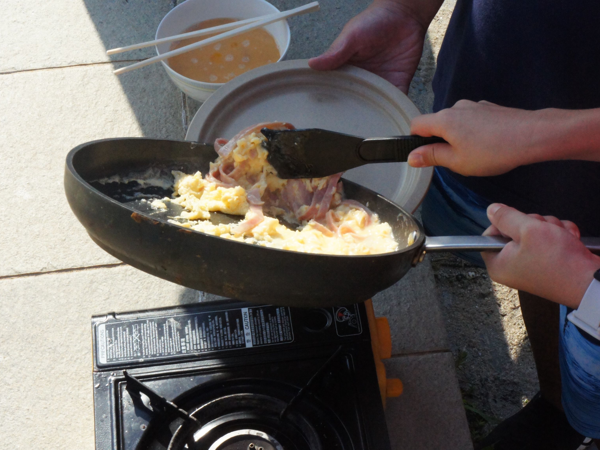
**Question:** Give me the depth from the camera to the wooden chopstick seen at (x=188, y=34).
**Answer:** The wooden chopstick seen at (x=188, y=34) sits about 690 mm away.

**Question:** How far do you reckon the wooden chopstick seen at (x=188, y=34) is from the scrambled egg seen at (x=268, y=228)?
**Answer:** My estimate is 315 mm.

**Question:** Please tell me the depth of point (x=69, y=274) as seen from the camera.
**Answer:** The camera is 691 mm from point (x=69, y=274).

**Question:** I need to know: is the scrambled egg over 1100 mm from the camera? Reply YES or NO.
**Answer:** NO.

